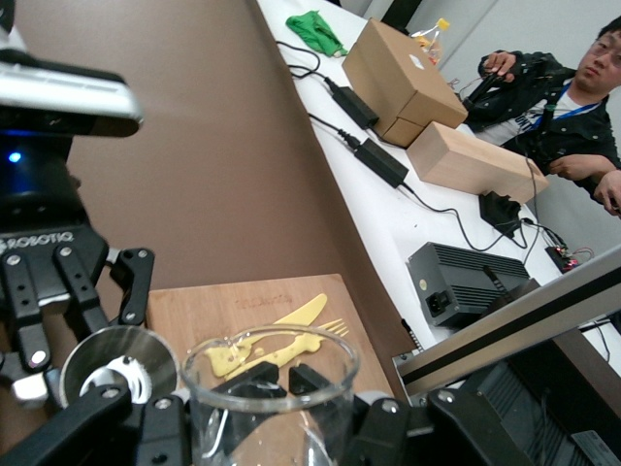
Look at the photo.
the spot at pixel <283, 302> distance from lens	42.5 centimetres
depth diff the spot at pixel <171, 90> - the spot at pixel <159, 196>	12.4 centimetres
the spot at pixel <13, 163> z distance from camera	19.6 centimetres
